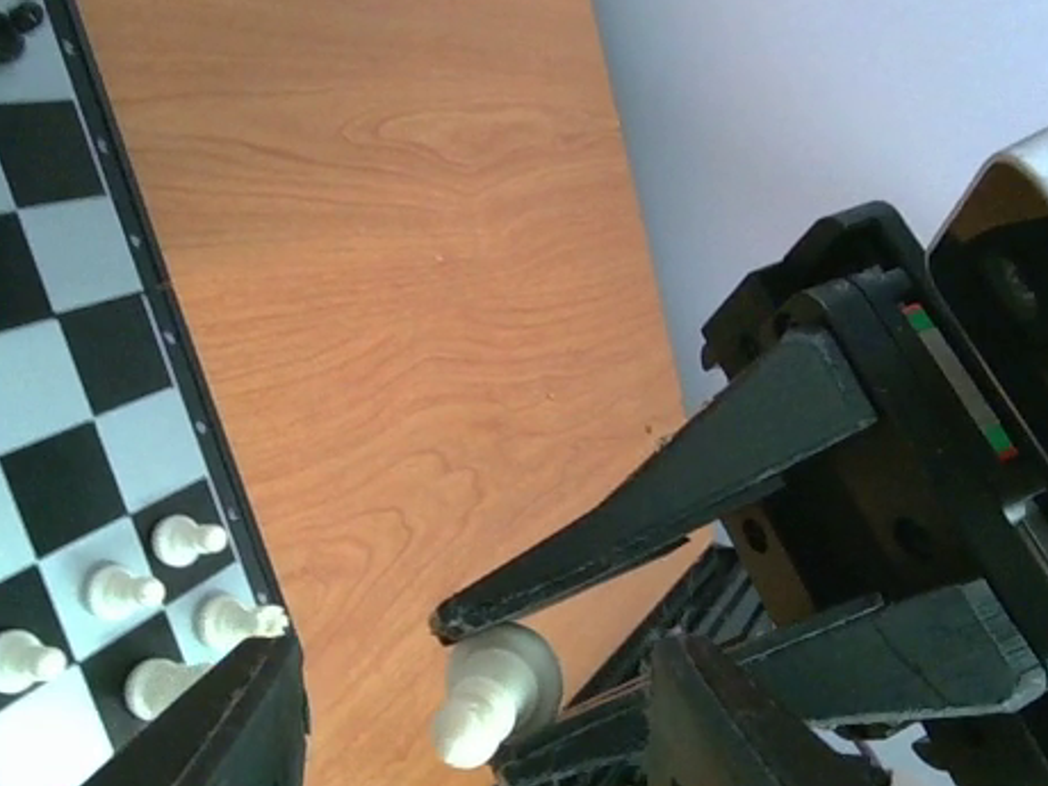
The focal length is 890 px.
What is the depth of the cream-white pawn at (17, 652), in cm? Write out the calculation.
Actual size ~ 1.6 cm
Edges: (8, 631), (31, 686)
Apparent size = sqrt((31 - 8)**2 + (686 - 631)**2) = 60 px
Depth = focal length * actual size / apparent size = 890 * 1.6 / 60 = 23.7 cm
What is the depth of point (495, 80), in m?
0.528
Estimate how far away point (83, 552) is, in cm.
25.8
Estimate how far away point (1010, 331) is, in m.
0.113
